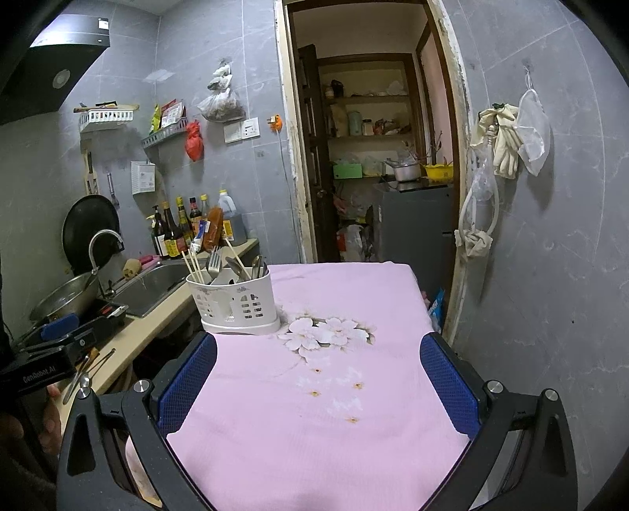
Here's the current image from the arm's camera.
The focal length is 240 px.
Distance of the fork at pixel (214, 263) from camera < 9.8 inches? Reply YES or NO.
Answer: NO
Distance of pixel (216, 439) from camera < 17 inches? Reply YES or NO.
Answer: YES
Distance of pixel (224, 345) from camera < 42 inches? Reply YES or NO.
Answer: YES
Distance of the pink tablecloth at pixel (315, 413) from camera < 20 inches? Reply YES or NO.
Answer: YES
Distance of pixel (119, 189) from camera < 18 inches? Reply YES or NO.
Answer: NO
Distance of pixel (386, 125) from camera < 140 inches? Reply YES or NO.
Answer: YES
